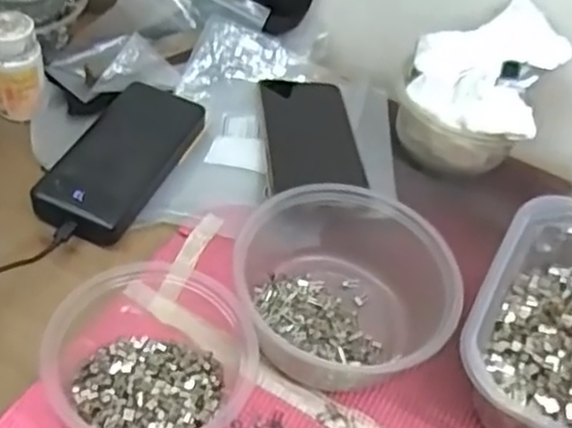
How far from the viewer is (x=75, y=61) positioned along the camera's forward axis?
617mm

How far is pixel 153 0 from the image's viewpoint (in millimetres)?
643

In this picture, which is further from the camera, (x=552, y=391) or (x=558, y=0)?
(x=558, y=0)

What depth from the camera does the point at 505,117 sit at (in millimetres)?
521

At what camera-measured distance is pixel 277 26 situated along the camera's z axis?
0.657 metres

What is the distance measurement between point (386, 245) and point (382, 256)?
0.011 metres

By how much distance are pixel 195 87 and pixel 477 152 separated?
242 millimetres

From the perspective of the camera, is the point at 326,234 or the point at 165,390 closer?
the point at 165,390

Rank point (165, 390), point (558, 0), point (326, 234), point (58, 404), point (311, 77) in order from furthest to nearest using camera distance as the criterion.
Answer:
point (311, 77), point (558, 0), point (326, 234), point (165, 390), point (58, 404)

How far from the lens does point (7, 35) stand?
51.7 centimetres

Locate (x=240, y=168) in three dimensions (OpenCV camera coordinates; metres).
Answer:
(-0.037, -0.037, 0.565)

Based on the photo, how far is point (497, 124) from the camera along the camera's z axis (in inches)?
20.53

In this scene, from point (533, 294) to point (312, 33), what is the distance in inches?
12.58

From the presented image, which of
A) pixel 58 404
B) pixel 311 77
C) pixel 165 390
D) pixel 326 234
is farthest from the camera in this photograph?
pixel 311 77

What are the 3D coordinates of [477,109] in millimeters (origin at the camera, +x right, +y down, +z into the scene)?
(140, -77, 529)

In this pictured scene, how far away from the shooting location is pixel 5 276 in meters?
0.457

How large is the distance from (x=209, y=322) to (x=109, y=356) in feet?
0.230

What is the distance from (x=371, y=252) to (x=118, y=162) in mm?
201

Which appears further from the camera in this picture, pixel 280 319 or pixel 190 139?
pixel 190 139

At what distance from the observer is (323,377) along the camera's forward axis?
0.417 meters

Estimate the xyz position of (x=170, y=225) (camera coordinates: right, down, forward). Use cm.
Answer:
(-8.7, 0.9, 51.3)

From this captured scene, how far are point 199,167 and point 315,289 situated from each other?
0.485ft

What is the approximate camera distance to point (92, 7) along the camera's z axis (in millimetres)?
617
